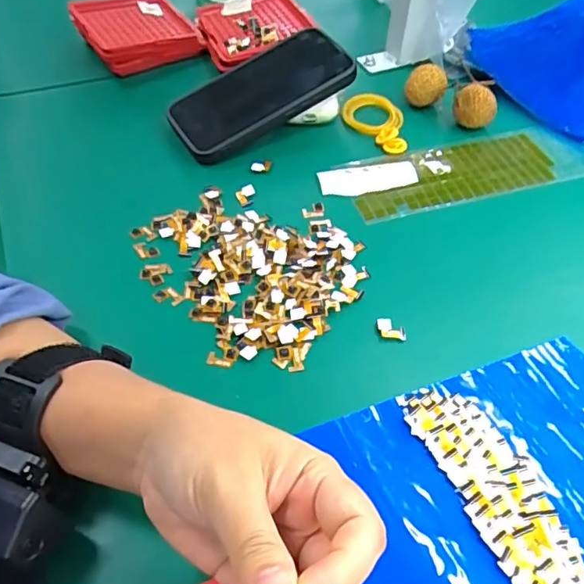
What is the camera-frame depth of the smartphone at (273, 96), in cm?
46.0
